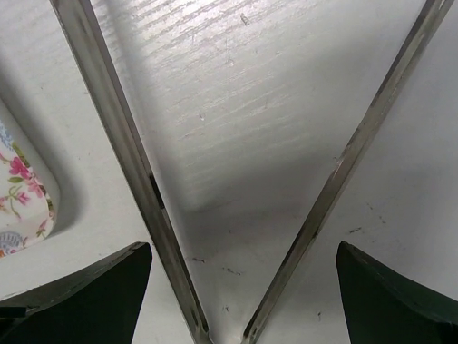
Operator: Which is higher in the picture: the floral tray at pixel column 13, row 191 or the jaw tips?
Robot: The floral tray at pixel column 13, row 191.
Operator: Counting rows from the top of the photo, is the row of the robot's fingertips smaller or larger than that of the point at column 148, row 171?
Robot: Larger.
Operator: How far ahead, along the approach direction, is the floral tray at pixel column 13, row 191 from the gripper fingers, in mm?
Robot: 33mm.
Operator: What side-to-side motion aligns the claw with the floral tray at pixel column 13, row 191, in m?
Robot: 0.112m to the left.
